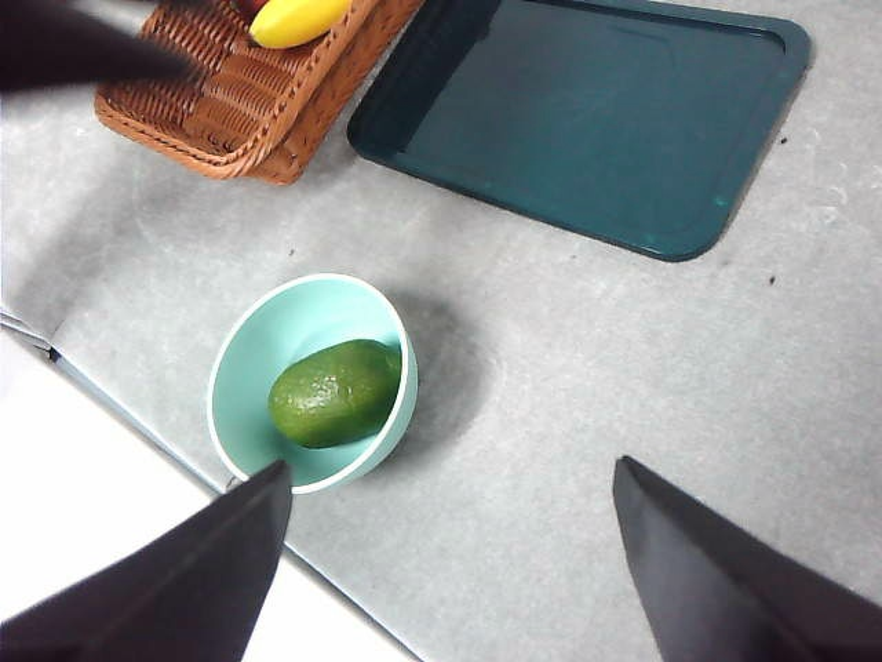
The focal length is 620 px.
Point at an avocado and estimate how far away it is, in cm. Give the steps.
Pixel: (334, 393)
Edge pixels: (324, 349), (353, 441)
Apparent span = sqrt((353 - 324)^2 + (441 - 349)^2) = 96 px
Physical span: about 5.2 cm
Depth = focal length * physical span / apparent span = 620 * 5.2 / 96 = 33.6 cm
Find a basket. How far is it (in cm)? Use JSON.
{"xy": [236, 97], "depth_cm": 50.1}
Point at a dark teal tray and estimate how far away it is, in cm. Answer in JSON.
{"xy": [593, 112], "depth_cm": 38.8}
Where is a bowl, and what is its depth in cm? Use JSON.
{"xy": [296, 322], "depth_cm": 37.4}
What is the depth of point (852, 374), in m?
0.292
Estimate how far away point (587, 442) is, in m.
0.321
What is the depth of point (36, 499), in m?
0.429
